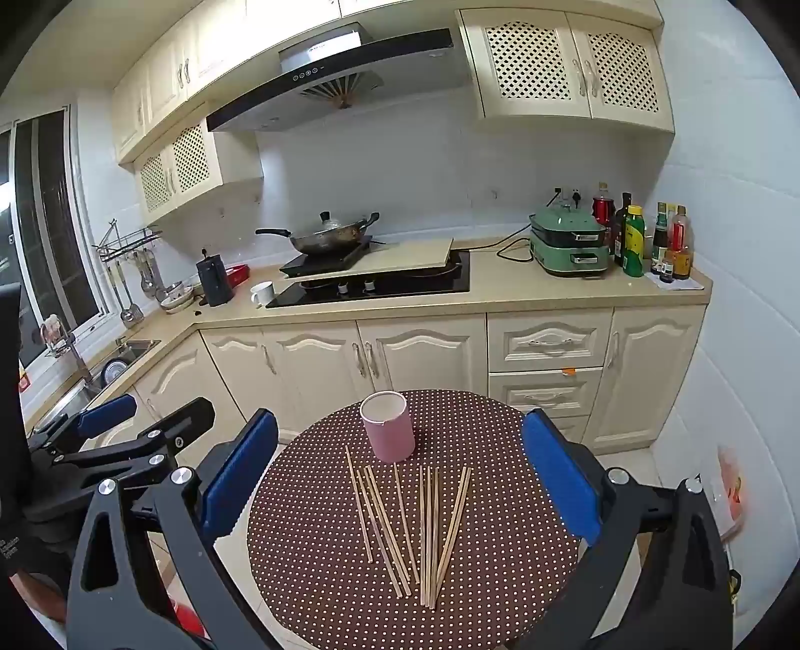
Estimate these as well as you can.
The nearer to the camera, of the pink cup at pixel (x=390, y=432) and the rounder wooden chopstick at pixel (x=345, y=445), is the pink cup.
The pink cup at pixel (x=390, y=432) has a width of 3.0 inches.
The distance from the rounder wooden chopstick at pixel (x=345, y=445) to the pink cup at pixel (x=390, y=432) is 5.6 inches.
